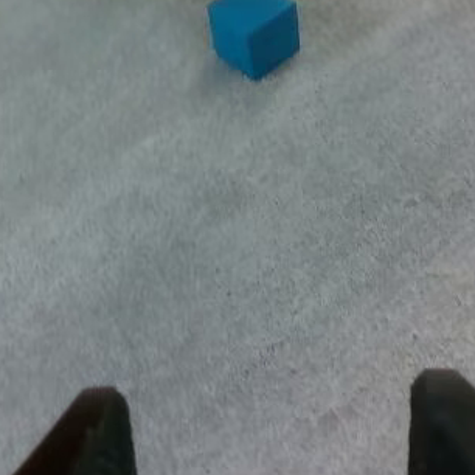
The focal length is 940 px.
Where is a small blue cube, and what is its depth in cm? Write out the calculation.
Pixel: (253, 28)
Opposite edges: (217, 55), (291, 0)
Size in pixels = √((291 - 217)² + (55 - 0)²) = 92 px
True size ≈ 5.8 cm
Distance = focal length × true size / size in pixels = 940 × 5.8 / 92 = 59.3 cm
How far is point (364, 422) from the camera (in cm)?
43.2
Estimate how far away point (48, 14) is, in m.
0.64
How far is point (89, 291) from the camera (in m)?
0.50
